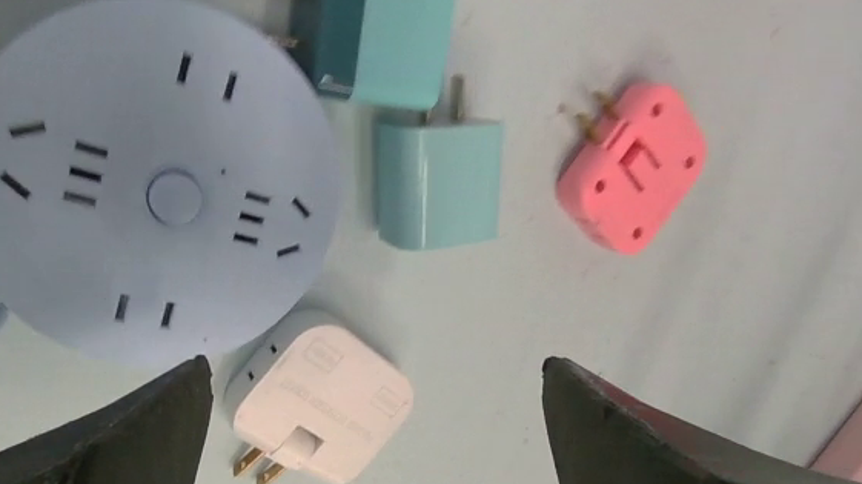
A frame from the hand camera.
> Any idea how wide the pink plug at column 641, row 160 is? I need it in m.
roughly 0.068 m
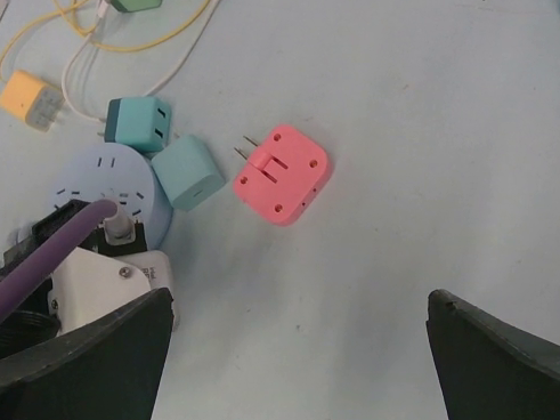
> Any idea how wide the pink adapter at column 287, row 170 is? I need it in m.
roughly 0.064 m
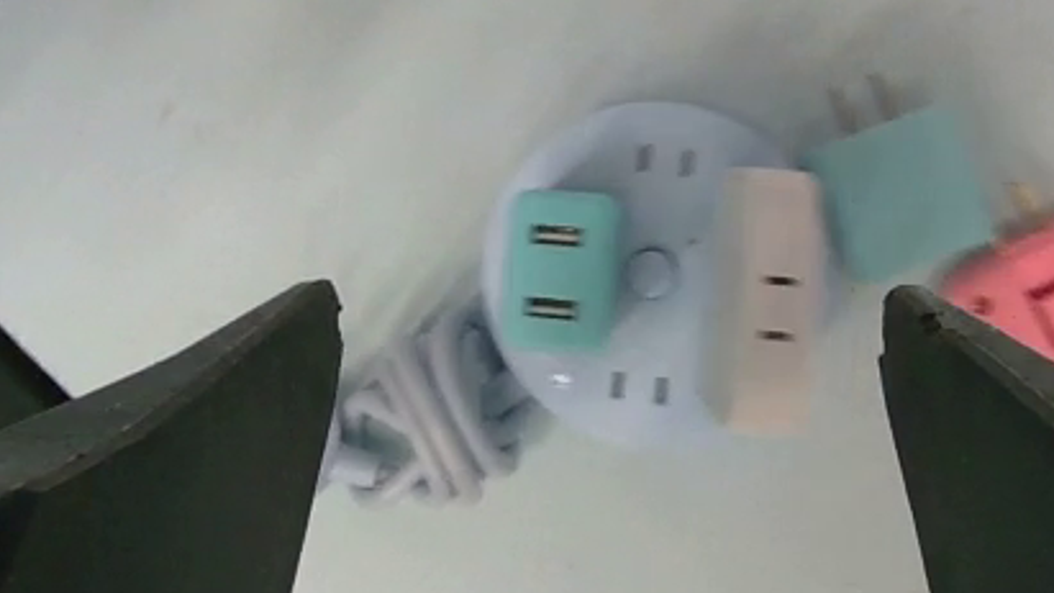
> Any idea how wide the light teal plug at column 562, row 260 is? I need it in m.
roughly 0.028 m
